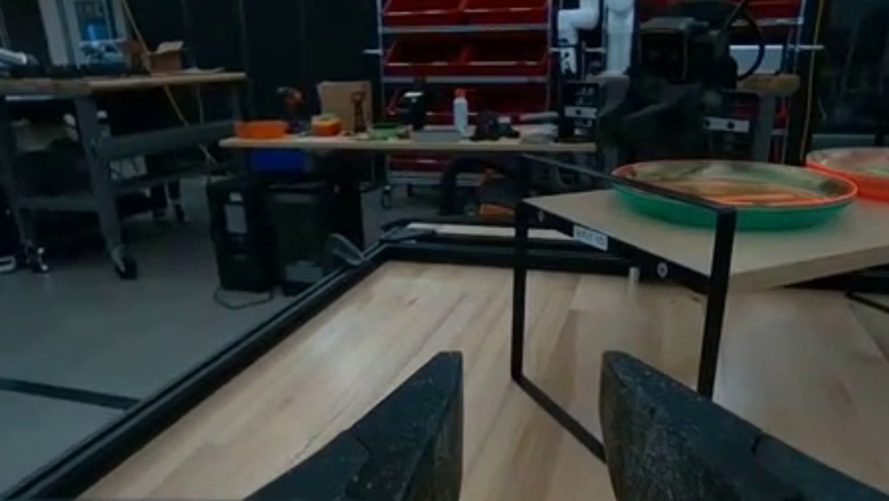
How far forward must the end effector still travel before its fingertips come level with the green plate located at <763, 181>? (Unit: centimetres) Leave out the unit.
38.3

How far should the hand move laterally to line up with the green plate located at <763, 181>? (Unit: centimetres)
20.0 right

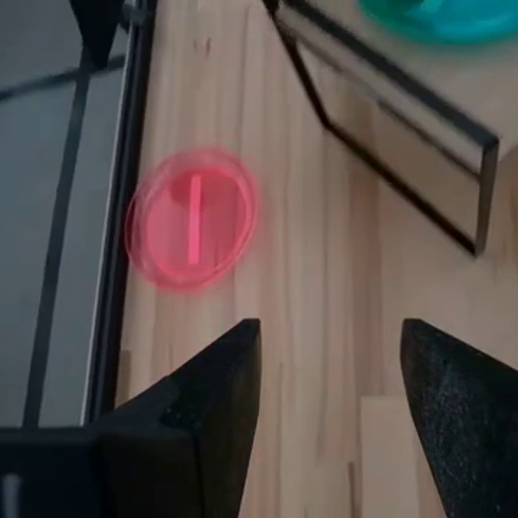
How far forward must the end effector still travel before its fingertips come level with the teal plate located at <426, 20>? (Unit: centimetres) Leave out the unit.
22.6

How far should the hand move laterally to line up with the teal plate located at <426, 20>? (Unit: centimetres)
7.0 right

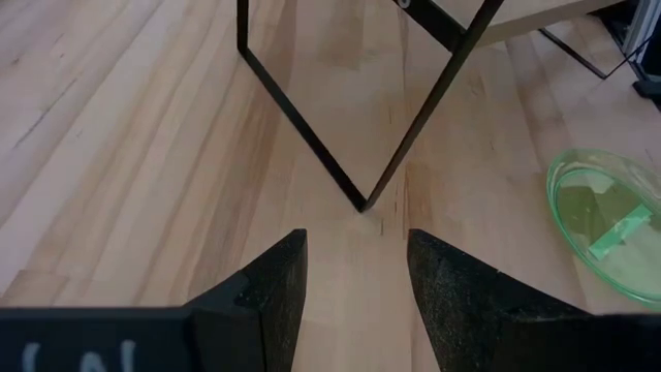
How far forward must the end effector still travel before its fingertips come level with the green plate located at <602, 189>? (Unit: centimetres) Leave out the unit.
20.5

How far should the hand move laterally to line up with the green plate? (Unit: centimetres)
25.0 right

